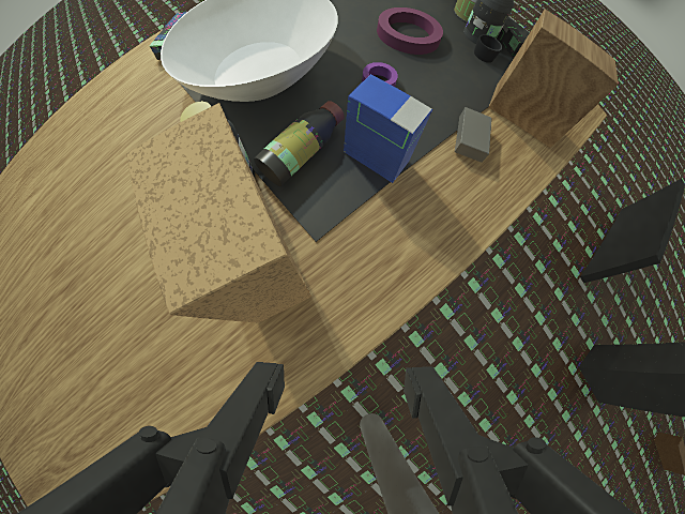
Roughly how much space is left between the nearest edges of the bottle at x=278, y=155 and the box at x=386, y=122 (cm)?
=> 1.8
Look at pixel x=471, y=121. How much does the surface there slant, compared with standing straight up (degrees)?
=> 90
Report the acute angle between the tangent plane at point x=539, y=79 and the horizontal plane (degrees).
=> 90
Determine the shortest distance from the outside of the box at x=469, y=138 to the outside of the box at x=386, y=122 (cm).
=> 6.6
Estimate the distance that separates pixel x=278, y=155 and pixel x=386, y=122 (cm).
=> 12.0
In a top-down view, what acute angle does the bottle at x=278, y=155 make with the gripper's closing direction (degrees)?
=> 51
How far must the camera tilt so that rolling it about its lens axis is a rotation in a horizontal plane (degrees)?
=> 13
